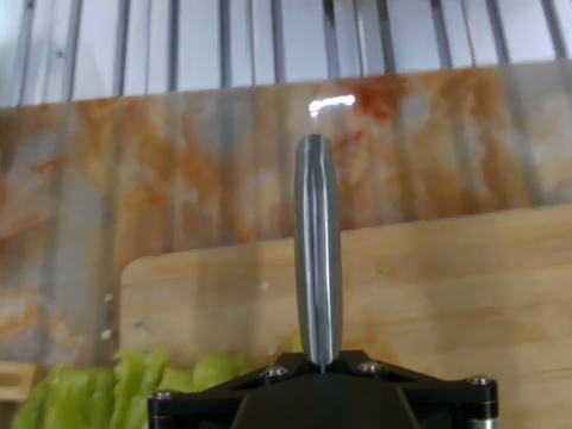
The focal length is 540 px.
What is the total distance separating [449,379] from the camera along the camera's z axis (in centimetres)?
29.1

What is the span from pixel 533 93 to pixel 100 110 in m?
0.315

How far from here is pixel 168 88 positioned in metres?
0.417

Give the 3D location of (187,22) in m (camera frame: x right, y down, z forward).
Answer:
(-0.078, -0.153, 0.439)

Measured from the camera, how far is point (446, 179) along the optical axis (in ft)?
1.156

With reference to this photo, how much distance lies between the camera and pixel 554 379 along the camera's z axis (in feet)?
0.925

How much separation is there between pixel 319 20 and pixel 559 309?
271 mm

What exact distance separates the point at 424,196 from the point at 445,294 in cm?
7.3

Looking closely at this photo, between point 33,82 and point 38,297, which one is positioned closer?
point 38,297

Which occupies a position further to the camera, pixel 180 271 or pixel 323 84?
pixel 323 84

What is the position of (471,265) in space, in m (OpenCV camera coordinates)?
(0.110, 0.030, 0.312)

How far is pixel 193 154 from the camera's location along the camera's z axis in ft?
1.284

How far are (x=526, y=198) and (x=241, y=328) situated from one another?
0.198m

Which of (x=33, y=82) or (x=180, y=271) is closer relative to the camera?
(x=180, y=271)

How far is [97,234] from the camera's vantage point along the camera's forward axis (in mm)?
380

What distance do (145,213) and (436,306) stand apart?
20.5cm

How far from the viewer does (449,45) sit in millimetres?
391

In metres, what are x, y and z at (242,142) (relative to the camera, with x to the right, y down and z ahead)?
(-0.031, -0.051, 0.389)

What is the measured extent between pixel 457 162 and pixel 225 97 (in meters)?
0.175

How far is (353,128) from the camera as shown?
0.378 m

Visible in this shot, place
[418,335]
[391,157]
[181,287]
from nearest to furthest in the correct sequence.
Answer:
[418,335]
[181,287]
[391,157]

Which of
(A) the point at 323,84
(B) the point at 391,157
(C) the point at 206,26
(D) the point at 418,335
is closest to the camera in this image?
(D) the point at 418,335

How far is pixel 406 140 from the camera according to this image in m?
0.368
